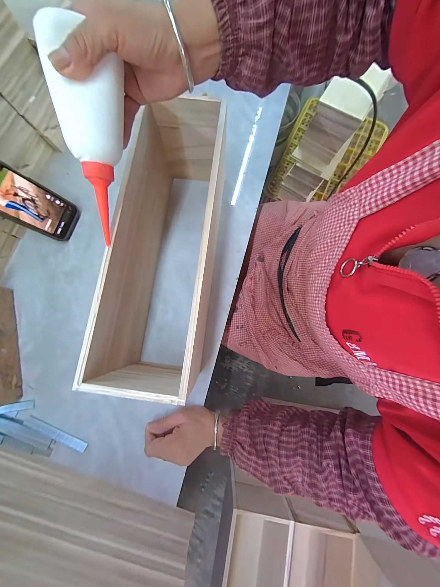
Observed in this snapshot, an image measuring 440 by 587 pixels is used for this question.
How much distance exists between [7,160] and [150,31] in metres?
0.402

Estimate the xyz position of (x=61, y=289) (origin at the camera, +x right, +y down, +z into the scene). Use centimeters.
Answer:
(-31.0, -0.8, 38.7)

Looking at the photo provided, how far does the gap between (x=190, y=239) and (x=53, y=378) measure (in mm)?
365

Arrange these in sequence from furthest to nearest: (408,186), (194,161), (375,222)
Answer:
1. (194,161)
2. (375,222)
3. (408,186)

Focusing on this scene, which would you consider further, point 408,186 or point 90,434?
point 90,434

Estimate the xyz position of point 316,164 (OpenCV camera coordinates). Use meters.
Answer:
(0.322, -0.429, 0.663)

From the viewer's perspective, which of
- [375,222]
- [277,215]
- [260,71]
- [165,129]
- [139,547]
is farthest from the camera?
[277,215]

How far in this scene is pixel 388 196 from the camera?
0.558ft

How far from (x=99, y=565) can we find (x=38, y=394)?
264mm

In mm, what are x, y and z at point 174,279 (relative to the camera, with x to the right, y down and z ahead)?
(-89, -28, 390)

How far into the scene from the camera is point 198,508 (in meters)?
0.910

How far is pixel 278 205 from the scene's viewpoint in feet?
1.719

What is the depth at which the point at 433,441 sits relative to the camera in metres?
0.156

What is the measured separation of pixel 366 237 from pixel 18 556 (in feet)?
1.613

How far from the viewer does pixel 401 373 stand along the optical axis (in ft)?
0.560

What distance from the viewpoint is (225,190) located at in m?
0.420

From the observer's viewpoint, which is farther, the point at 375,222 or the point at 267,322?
the point at 267,322

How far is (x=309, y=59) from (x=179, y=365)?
1.467 feet

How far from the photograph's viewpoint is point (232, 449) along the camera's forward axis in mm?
297

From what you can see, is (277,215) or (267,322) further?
(277,215)

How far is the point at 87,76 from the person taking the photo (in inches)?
6.71

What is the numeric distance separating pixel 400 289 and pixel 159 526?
42.4 centimetres

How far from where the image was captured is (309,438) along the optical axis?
0.902ft
